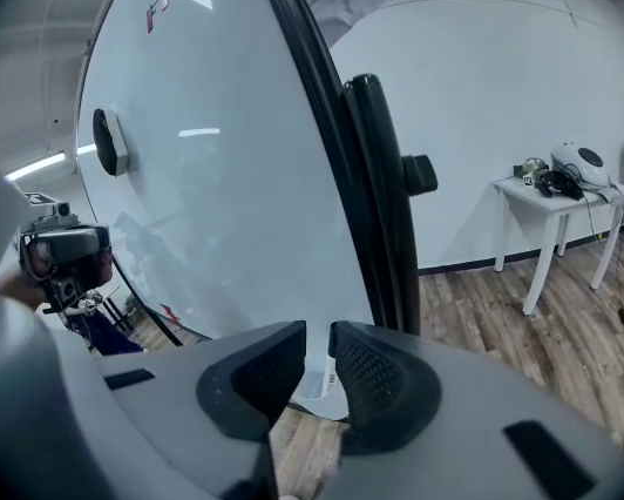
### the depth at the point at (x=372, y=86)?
63 mm or so.

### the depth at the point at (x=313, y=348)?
229 mm or so.

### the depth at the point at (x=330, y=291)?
164 mm or so.

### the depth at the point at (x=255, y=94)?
97 mm or so.

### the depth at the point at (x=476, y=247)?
1176 mm or so.

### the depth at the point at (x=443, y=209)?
1146 mm or so.

